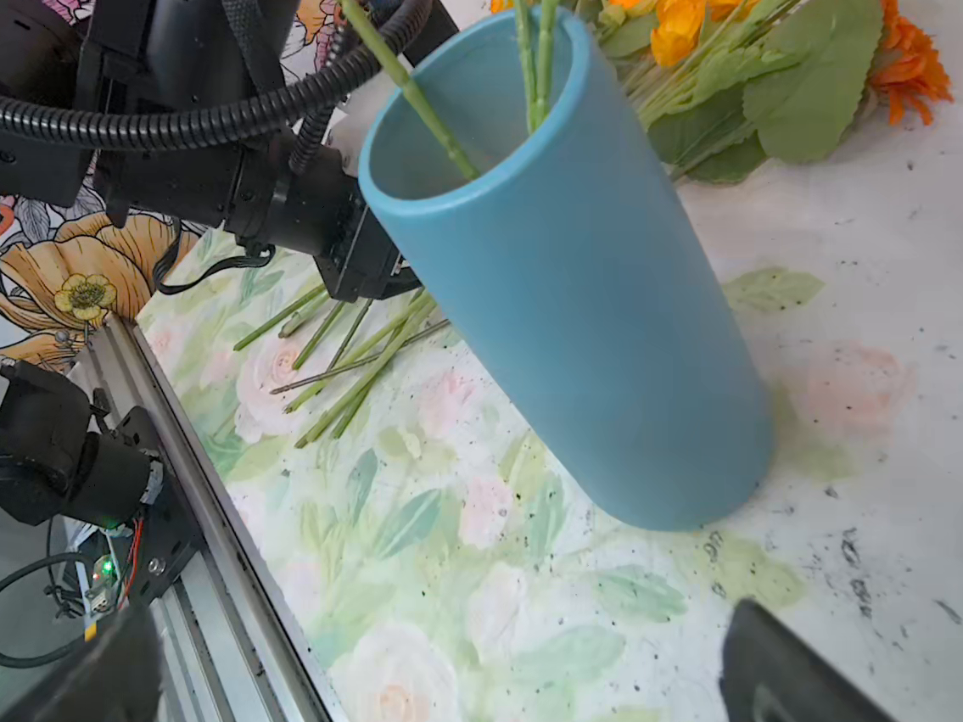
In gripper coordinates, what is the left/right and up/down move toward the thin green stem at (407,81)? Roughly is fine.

Move the gripper 1 cm left and 7 cm up.

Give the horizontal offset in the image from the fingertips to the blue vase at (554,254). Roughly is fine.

Around 3 cm right.

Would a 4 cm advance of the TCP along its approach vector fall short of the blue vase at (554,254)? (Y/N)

Y

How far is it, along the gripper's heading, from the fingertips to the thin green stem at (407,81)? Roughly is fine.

Close to 12 cm.

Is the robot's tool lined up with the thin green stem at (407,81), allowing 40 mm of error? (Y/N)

N

